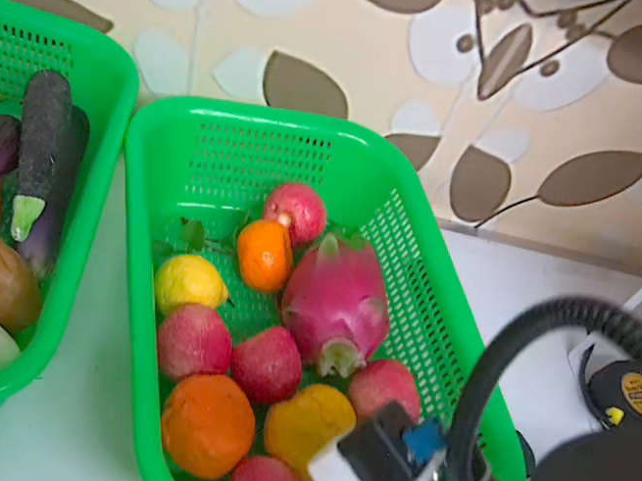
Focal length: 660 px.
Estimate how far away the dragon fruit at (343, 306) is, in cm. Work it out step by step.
Physical span: about 8.5 cm
Opposite edges: (280, 306), (387, 306)
Span in pixels = 387 - 280 = 107 px
Distance from the camera = focal length * physical span / span in pixels = 660 * 8.5 / 107 = 52.4 cm
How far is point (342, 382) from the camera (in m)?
0.52
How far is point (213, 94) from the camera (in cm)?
65.0
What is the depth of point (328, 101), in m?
0.65
